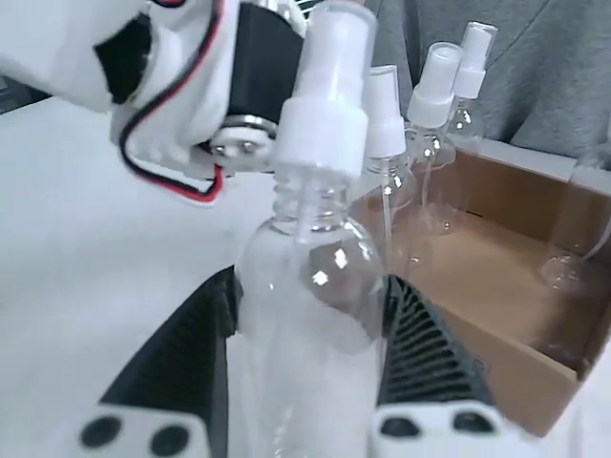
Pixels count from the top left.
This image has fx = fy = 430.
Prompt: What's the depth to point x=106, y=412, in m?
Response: The depth is 0.075 m.

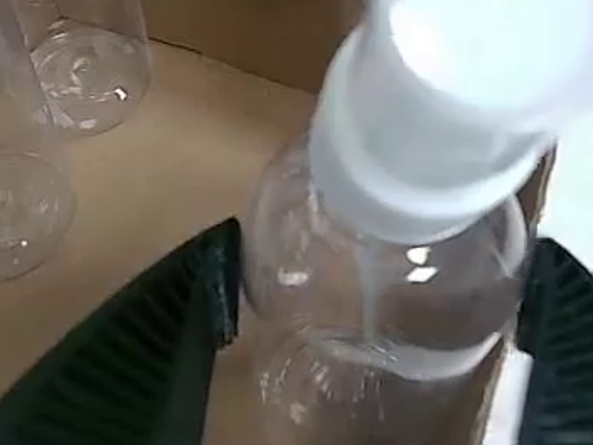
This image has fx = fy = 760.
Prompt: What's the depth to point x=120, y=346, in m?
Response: The depth is 0.106 m.

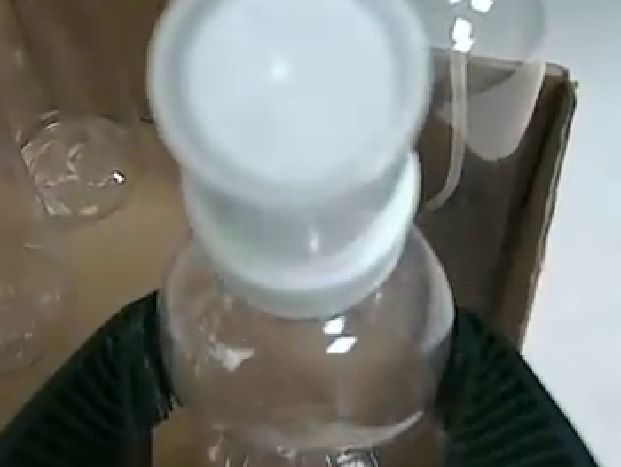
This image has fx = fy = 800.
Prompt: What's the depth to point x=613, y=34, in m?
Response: The depth is 0.284 m.

